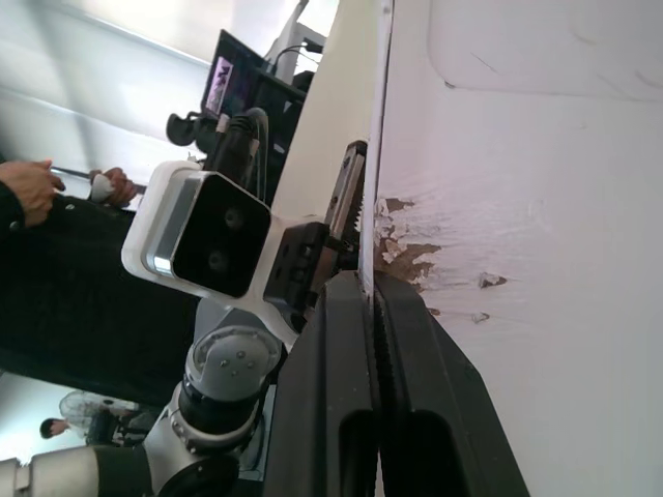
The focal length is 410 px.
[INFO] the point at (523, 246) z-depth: 0.121 metres
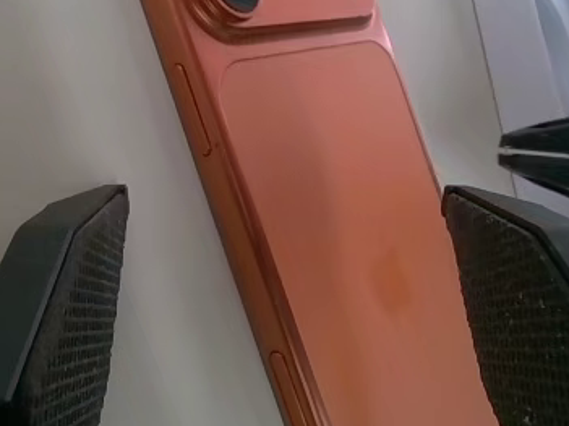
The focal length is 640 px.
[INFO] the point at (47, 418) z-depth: 0.064 metres
